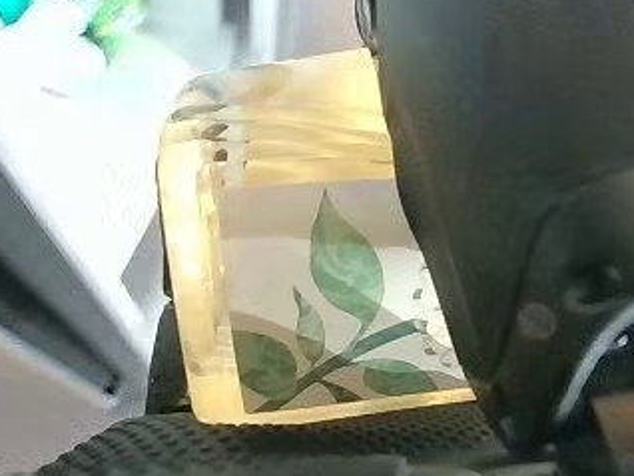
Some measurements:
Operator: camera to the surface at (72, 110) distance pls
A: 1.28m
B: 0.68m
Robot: B
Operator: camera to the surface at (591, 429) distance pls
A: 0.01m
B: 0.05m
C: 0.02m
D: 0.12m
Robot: B
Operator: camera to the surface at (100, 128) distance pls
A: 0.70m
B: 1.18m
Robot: A
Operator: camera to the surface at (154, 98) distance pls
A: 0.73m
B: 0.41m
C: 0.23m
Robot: A
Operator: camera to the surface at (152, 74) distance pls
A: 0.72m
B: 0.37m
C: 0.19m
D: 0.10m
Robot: A
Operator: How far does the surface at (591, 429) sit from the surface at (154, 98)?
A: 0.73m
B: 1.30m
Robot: A
